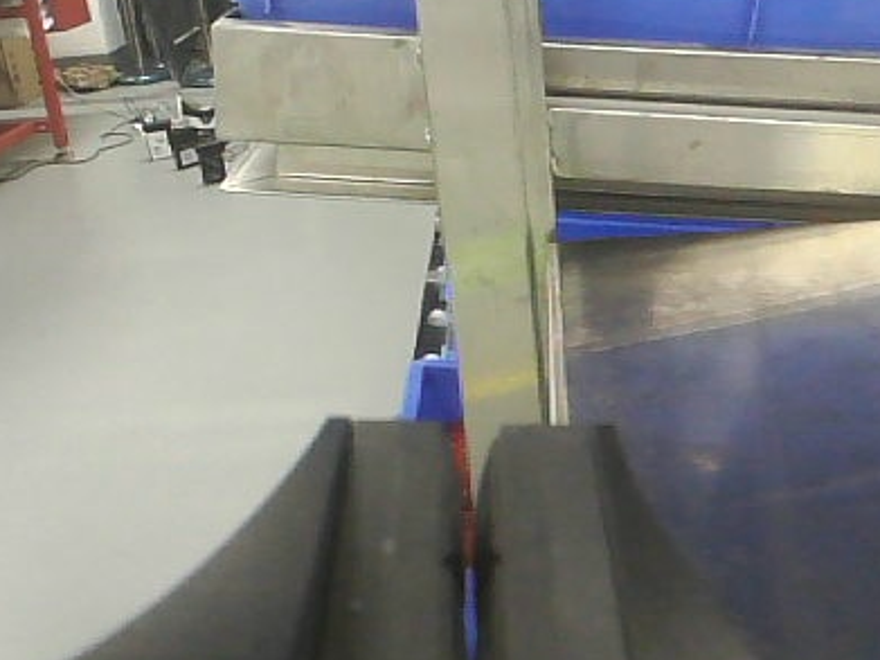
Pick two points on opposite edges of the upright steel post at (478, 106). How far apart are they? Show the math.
True span ~ 6.0 cm
Opposite edges: (430, 110), (542, 101)
Apparent span = sqrt((542 - 430)**2 + (110 - 101)**2) = 112 px
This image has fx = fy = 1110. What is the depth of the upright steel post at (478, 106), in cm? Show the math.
Distance from the camera = focal length * true span / apparent span = 1110 * 6.0 / 112 = 59.5 cm
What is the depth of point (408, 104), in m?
0.643
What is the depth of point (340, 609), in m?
0.087
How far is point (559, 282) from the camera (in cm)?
56.2
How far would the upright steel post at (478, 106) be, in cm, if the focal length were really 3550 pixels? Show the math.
Distance from the camera = focal length * true span / apparent span = 3550 * 6.0 / 112 = 190.2 cm
